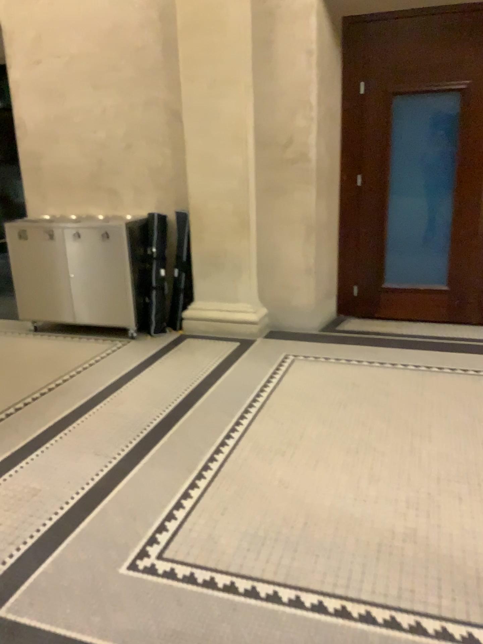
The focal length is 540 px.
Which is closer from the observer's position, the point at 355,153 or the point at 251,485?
the point at 251,485

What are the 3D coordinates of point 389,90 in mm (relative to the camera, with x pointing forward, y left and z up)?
(4504, -1249, 1874)

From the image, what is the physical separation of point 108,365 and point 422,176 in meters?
3.05

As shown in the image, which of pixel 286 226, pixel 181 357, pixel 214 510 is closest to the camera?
pixel 214 510

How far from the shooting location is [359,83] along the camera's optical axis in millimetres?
4582

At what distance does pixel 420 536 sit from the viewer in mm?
2146

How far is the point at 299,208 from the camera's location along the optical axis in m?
4.51

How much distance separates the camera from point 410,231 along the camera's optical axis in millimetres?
4738

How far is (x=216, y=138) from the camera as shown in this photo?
4355 millimetres

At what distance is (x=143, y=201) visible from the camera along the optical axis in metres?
4.99

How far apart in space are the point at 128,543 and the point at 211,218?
2.96 m

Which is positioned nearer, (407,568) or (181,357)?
(407,568)

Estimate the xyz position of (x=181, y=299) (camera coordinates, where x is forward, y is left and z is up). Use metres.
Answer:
(4.91, 0.54, 0.14)

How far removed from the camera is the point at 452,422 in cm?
305

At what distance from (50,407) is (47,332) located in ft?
5.52

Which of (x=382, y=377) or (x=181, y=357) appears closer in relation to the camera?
(x=382, y=377)

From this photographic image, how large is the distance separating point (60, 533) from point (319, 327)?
121 inches

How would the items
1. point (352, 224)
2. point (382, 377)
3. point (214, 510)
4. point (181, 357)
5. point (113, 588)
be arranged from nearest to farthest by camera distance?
1. point (113, 588)
2. point (214, 510)
3. point (382, 377)
4. point (181, 357)
5. point (352, 224)

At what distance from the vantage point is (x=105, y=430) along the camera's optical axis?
10.1ft

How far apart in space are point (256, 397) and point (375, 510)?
4.25 ft

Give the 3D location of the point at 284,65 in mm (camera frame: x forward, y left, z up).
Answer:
(4188, -340, 1938)

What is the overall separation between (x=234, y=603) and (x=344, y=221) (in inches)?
146

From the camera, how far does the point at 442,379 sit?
12.0 ft
